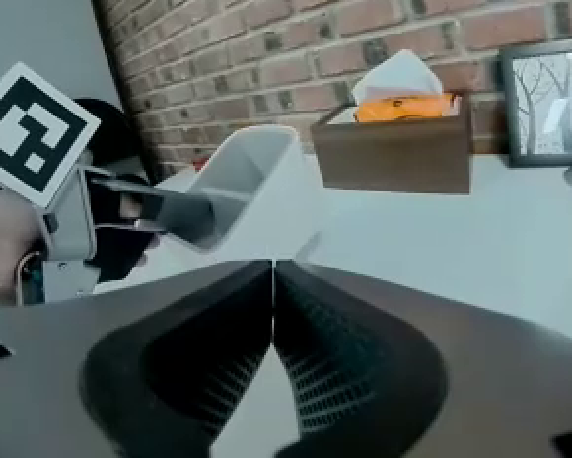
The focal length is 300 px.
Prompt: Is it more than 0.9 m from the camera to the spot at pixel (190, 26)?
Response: no

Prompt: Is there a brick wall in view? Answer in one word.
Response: Yes

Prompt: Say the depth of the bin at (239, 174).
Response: 0.291 m

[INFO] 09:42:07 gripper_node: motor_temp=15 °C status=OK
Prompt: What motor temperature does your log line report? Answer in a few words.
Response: 15 °C

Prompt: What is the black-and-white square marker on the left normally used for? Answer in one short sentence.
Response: It is normally used to let a camera track position and orientation.

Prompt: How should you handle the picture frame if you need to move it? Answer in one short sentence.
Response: Grip it gently by the edges of its frame and keep it upright so it doesn't fall.

